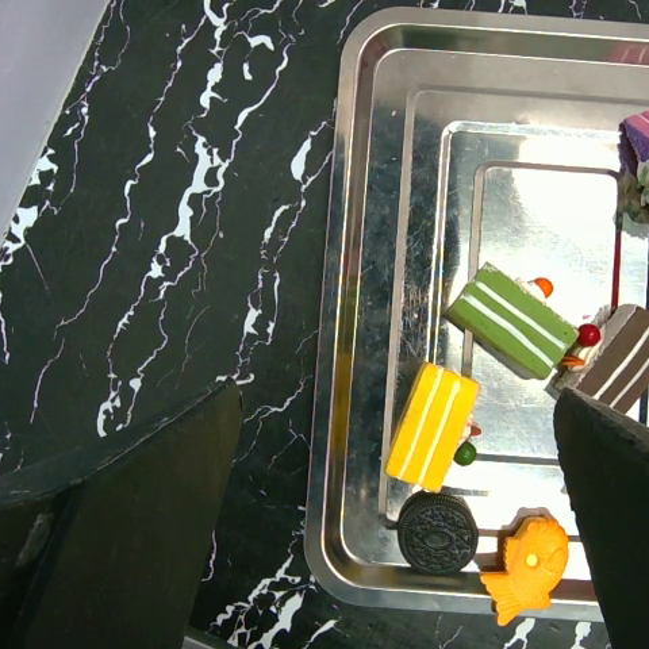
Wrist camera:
Question: In a right-to-left scan of the image, is the yellow block at column 440, row 406 met before or after the midpoint?
(1) after (2) before
Answer: (2)

Question: If you guide a person sharing the camera's view toward the yellow block at column 440, row 406 by clock directions, with 12 straight ahead, is it closer to 9 o'clock or 3 o'clock?
(1) 9 o'clock (2) 3 o'clock
Answer: (2)

